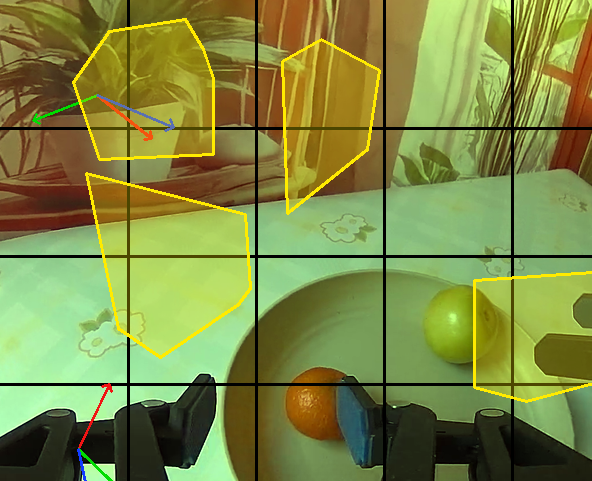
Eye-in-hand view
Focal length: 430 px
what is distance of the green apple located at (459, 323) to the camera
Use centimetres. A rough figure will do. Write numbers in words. twenty-three centimetres
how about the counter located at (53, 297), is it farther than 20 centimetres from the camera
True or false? true
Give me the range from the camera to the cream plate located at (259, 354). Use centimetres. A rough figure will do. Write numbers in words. twenty-three centimetres
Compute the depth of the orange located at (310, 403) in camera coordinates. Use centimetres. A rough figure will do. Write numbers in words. nineteen centimetres
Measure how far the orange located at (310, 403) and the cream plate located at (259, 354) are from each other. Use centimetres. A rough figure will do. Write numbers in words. five centimetres
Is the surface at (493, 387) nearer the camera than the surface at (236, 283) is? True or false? true
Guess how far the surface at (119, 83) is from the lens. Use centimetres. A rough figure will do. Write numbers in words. thirty-six centimetres
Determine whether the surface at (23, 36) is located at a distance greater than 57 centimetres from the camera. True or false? false
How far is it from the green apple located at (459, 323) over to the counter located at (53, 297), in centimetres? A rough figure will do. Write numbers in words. twenty-seven centimetres
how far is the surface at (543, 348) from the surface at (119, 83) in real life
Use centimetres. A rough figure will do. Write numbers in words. thirty-nine centimetres
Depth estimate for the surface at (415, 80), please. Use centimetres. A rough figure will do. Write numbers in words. forty-seven centimetres
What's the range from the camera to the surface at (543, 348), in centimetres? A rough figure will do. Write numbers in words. sixteen centimetres
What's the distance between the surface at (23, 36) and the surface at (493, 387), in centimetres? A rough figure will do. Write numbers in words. forty-six centimetres
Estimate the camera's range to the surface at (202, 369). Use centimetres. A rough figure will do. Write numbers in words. twenty-four centimetres
